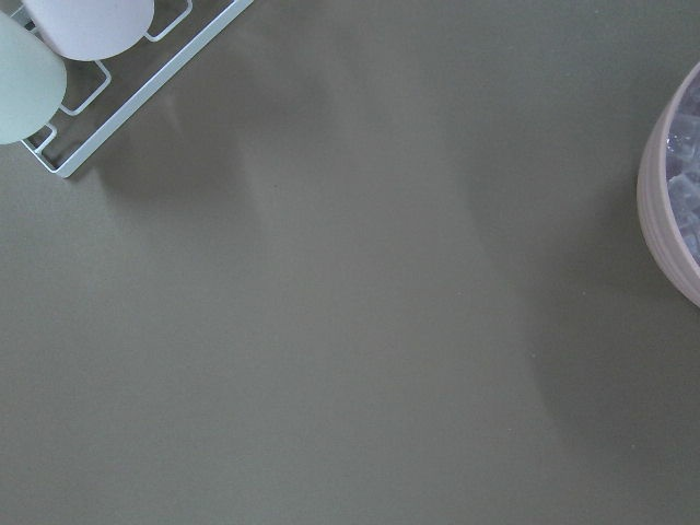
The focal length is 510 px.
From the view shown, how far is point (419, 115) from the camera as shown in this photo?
0.398 m

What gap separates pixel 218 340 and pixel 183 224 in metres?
0.095

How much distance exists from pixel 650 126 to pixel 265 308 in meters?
0.324

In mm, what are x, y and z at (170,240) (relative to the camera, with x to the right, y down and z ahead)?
(-141, -20, 397)

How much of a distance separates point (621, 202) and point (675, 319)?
93 millimetres

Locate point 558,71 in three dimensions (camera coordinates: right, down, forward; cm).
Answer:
(16.2, -15.1, 39.6)

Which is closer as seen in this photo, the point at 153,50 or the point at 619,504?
the point at 619,504

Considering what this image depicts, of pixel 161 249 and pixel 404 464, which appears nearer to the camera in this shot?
pixel 404 464

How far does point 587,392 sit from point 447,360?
0.102m

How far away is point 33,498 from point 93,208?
0.733 ft

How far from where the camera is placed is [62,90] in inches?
12.81

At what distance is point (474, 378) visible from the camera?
37.1 cm

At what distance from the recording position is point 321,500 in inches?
14.42

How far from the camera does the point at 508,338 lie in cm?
37.3

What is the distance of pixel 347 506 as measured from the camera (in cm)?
36.5

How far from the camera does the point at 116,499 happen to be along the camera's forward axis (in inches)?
14.74

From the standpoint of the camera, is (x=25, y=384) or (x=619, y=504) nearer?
(x=619, y=504)

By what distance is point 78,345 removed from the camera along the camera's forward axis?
15.37 inches

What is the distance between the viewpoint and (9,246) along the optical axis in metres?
0.403

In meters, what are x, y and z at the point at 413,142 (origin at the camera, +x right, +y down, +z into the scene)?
(0.049, -0.095, 0.395)

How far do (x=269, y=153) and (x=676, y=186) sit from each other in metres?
0.281
